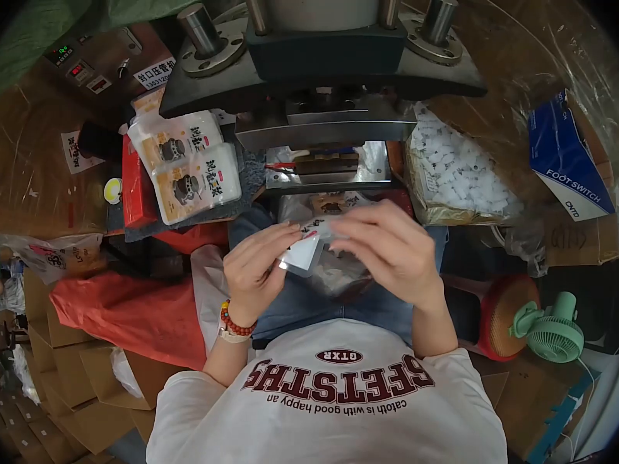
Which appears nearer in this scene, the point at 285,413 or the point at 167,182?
the point at 285,413

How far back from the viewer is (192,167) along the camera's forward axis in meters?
0.401

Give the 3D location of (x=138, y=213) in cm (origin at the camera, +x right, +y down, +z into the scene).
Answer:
(-32.2, -3.8, 36.4)

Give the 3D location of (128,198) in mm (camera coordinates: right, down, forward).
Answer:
(-355, -70, 368)

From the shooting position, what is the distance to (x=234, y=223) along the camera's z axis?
0.566 m

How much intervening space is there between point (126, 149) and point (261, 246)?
41.7 centimetres

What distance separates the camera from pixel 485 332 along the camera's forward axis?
0.601 meters

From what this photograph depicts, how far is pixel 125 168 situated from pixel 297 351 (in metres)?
0.484

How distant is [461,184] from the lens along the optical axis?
0.346 meters

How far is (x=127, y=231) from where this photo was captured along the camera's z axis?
0.415 meters

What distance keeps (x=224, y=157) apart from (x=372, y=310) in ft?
1.500

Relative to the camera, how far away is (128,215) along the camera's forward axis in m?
0.363

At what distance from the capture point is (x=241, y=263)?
245 millimetres

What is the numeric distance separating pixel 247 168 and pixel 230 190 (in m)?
0.050

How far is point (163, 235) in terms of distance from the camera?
60.7cm

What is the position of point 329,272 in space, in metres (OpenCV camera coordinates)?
(0.048, 0.099, 0.571)

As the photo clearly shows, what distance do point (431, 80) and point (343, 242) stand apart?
156 millimetres

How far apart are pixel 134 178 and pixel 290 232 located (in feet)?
1.186

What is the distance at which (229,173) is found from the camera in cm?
40.5
